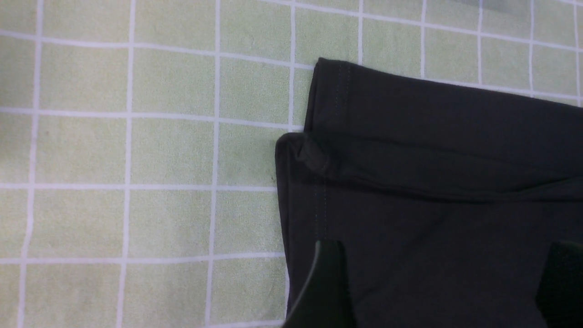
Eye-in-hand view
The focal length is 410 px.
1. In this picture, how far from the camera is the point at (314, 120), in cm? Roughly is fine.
Around 26 cm
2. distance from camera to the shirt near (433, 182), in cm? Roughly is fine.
Around 28 cm
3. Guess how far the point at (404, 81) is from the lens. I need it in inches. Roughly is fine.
Around 11 in
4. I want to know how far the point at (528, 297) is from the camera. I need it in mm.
Around 118 mm
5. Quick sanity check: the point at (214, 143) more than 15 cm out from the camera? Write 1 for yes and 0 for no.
1
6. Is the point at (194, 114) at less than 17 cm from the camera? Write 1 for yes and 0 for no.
0
